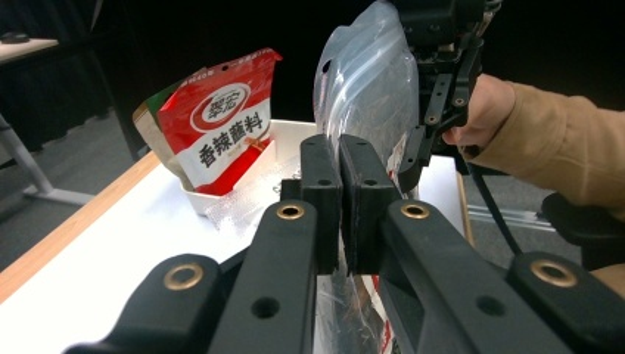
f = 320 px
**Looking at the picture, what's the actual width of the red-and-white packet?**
I'd estimate 7.0 inches.

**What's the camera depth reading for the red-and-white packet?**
The depth is 15.3 inches.

